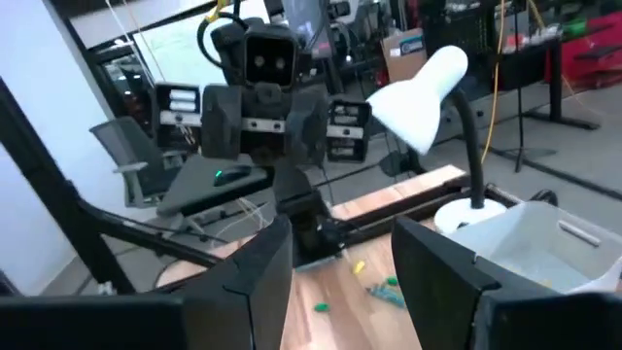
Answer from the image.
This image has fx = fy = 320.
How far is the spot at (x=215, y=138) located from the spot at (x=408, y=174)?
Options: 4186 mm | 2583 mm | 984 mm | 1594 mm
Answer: 2583 mm
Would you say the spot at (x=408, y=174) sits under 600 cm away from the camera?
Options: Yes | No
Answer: Yes
